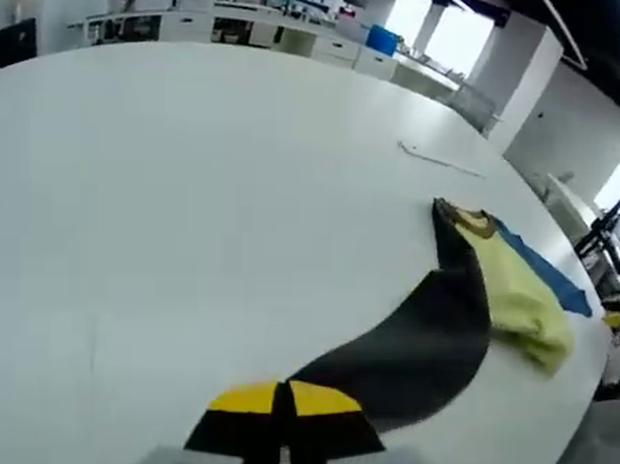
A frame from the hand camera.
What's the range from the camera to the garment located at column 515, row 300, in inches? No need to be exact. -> The garment located at column 515, row 300 sits about 11 in away.
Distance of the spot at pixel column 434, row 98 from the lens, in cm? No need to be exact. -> Looks like 287 cm.
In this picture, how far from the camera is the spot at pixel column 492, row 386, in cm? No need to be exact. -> 22 cm, roughly.
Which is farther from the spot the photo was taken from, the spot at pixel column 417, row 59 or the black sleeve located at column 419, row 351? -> The spot at pixel column 417, row 59, it's more distant.
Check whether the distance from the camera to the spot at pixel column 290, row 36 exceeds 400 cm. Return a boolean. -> false
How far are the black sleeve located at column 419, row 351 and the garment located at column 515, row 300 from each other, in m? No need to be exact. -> About 0.20 m.
